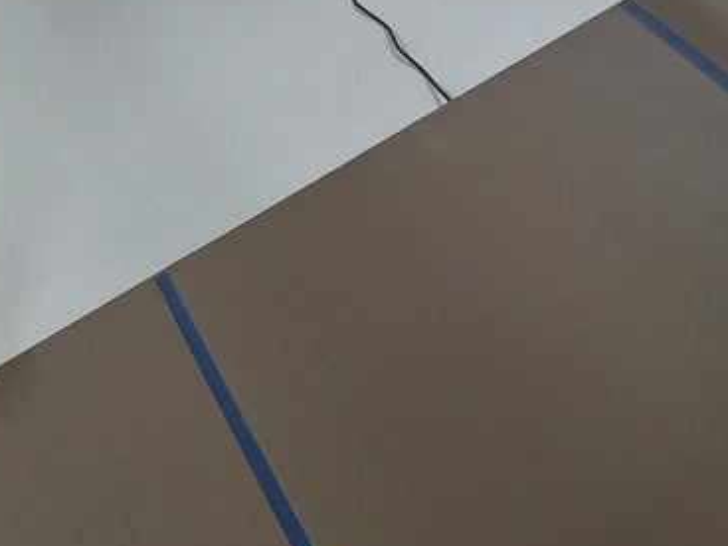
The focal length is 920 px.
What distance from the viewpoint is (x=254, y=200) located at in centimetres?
82.3

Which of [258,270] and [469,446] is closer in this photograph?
[469,446]

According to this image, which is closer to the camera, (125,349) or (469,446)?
(469,446)

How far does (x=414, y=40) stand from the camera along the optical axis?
2.900 ft

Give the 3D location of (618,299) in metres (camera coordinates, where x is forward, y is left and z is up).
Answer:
(0.554, -0.155, -0.016)

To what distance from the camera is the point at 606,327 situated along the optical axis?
0.546m

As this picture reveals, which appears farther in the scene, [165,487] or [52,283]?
[52,283]

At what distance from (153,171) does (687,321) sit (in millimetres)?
530

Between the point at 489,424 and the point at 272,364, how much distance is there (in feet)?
0.482

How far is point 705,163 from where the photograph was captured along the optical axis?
0.594 meters

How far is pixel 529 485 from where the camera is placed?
0.503 metres

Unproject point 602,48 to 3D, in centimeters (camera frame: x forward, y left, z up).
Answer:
(67.2, -17.5, 16.5)

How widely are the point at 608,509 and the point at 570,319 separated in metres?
0.121

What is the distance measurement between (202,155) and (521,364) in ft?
1.437

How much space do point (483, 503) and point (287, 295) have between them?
0.197m

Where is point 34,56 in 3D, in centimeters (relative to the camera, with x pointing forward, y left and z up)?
(101.2, 35.1, 23.1)

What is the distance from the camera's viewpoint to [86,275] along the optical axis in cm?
82.3

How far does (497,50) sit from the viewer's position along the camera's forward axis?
0.850 meters

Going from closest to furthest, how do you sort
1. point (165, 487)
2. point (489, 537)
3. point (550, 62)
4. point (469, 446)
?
point (489, 537) < point (469, 446) < point (165, 487) < point (550, 62)

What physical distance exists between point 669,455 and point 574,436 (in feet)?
0.172

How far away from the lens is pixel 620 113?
2.080 ft

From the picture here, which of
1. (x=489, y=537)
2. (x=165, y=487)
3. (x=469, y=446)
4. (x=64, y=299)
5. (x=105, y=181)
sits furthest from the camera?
(x=105, y=181)

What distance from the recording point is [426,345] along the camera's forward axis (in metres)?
0.569
